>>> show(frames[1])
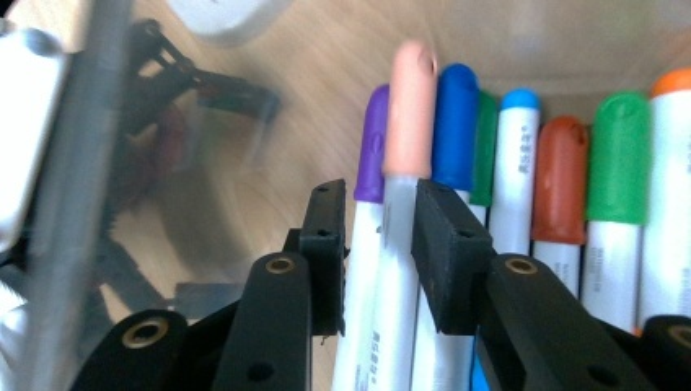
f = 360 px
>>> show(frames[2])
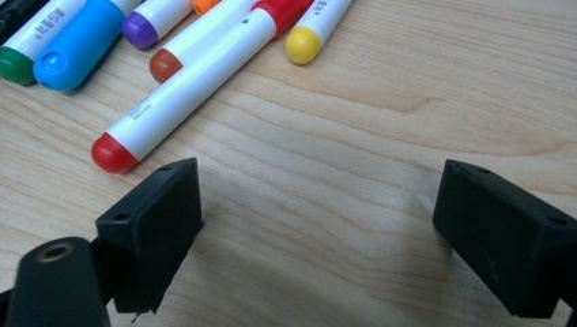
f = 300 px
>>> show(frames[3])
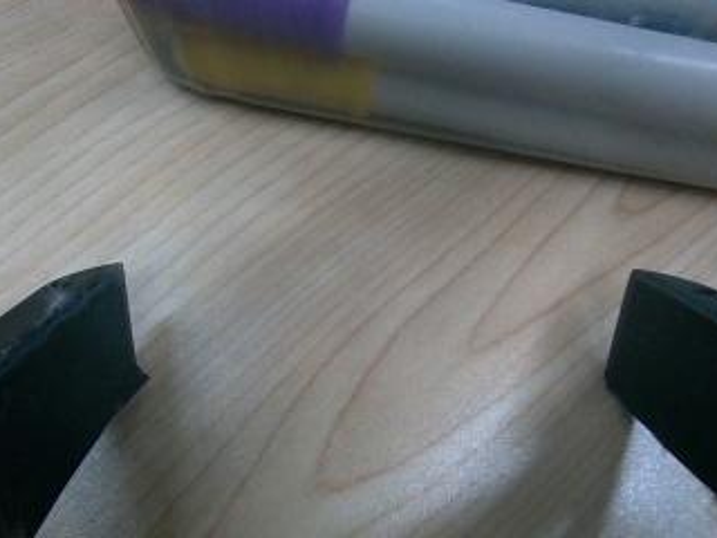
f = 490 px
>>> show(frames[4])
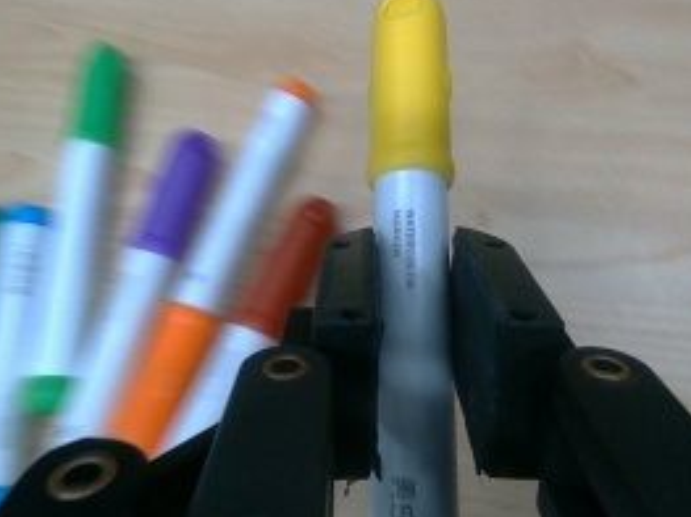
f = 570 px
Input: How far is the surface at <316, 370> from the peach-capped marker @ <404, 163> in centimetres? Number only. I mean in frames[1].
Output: 11.8
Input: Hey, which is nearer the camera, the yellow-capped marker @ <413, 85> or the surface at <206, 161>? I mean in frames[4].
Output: yellow-capped marker @ <413, 85>
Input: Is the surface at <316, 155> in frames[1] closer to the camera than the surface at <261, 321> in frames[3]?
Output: No.
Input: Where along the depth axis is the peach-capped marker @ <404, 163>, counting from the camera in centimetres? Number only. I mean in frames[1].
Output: 11.8
